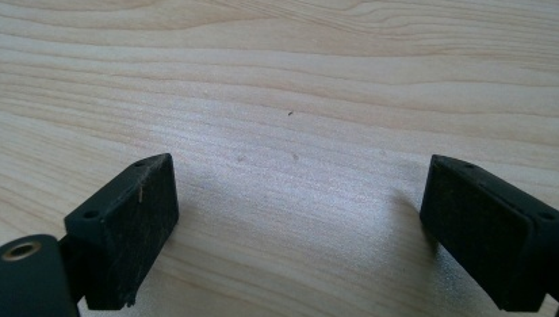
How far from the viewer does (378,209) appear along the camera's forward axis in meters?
0.10

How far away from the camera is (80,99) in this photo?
0.12 metres

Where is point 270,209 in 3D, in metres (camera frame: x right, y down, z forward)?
(-0.003, 0.018, 0.103)

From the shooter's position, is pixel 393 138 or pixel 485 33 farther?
pixel 485 33

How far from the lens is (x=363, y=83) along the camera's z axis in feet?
0.42

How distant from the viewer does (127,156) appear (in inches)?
4.35

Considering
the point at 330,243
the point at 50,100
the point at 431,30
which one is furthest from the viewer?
the point at 431,30

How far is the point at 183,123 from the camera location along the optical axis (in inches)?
4.61

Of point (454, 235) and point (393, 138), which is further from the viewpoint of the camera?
point (393, 138)

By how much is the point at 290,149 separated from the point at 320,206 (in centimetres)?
2.5

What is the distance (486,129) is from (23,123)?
18.6cm

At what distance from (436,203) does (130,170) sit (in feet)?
0.28

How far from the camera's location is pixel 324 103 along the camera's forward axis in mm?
123

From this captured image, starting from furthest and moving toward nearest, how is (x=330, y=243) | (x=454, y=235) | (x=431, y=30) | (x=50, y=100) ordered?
1. (x=431, y=30)
2. (x=50, y=100)
3. (x=330, y=243)
4. (x=454, y=235)

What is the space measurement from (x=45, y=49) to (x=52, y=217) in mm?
83

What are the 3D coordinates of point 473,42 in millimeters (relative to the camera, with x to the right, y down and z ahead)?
(91, -55, 139)

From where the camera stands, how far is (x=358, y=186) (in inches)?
4.25

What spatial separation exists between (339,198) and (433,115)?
0.182 feet

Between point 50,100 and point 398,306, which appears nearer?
point 398,306

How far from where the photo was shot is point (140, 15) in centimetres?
14.3

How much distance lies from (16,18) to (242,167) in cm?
13.8

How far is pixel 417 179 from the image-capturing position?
0.11m

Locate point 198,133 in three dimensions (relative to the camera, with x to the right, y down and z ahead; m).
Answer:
(-0.032, -0.010, 0.115)
